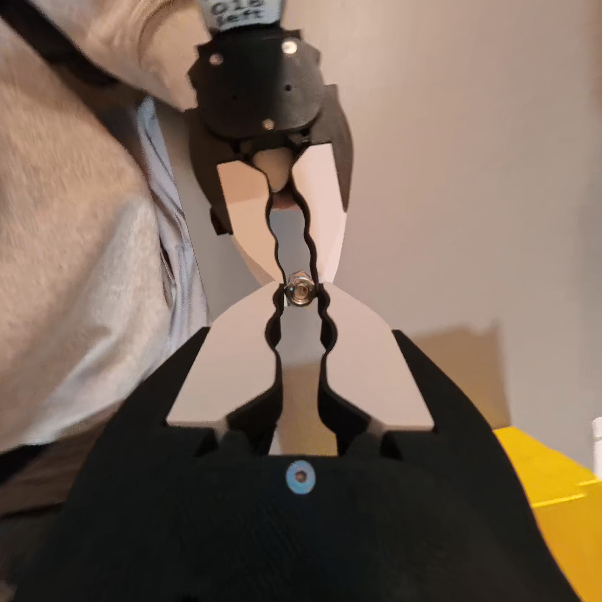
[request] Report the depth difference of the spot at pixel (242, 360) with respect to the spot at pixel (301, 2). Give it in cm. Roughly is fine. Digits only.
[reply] -16
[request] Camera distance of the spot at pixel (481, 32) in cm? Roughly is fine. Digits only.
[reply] 25
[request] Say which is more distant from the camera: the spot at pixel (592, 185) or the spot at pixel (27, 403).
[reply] spot at pixel (592, 185)
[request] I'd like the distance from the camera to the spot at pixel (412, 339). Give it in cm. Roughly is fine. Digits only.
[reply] 30
